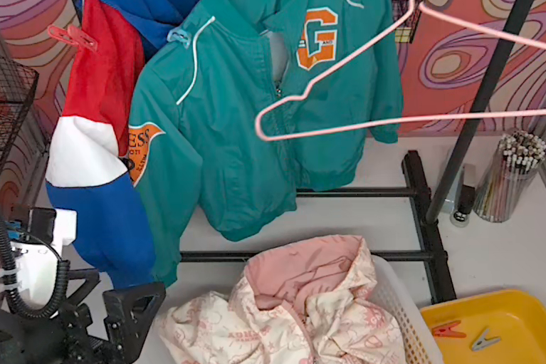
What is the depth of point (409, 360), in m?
0.839
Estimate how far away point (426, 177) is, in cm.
112.4
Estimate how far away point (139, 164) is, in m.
0.668
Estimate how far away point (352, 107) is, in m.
0.847
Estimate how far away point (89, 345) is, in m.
0.435
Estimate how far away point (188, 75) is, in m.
0.641
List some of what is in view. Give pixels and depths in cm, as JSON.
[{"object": "red clothespin on pink jacket", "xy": [448, 329], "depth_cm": 91.8}, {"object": "red clothespin on blue jacket", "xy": [81, 38], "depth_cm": 54.8}, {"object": "cup of pencils", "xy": [519, 154], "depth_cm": 94.9}, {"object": "black clothes rack", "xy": [434, 206], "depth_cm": 99.4}, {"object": "yellow plastic tray", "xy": [489, 345], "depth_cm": 90.7}, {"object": "small black bottle", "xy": [466, 199], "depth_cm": 105.5}]
